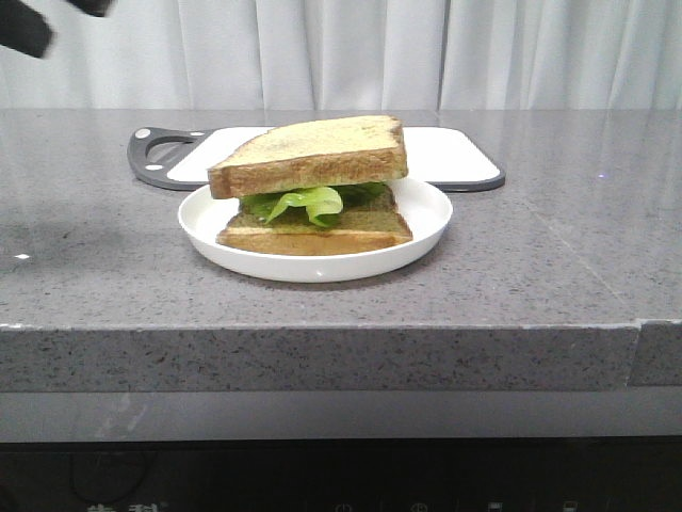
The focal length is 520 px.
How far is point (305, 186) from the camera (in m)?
0.30
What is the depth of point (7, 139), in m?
0.87
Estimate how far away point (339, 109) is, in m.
0.84
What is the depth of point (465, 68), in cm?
82.1
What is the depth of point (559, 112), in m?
0.85
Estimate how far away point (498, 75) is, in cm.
84.0
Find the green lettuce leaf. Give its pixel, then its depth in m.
(269, 206), 0.316 m
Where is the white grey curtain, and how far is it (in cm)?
(109, 56), 83.0 cm
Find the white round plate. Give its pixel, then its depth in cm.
(201, 217), 37.1 cm
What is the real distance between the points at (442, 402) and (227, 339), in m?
0.13
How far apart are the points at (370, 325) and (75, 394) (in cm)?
17.5
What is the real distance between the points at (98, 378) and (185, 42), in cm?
67.0
